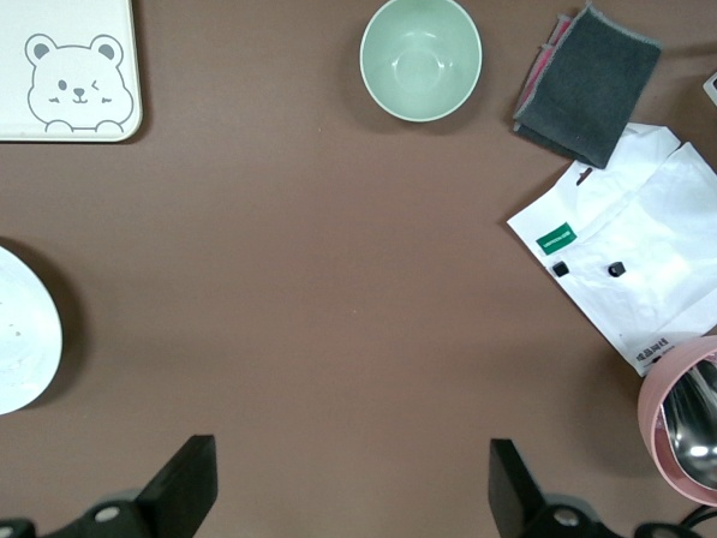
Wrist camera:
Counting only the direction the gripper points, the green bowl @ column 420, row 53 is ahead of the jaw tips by 14 inches.
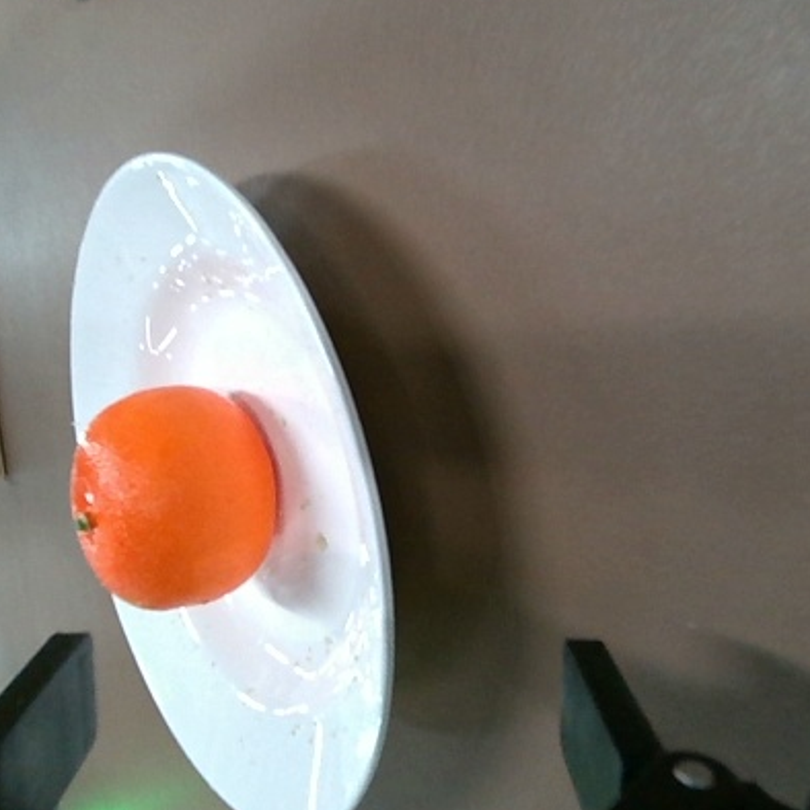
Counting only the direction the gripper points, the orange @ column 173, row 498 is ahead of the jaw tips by 3 inches.
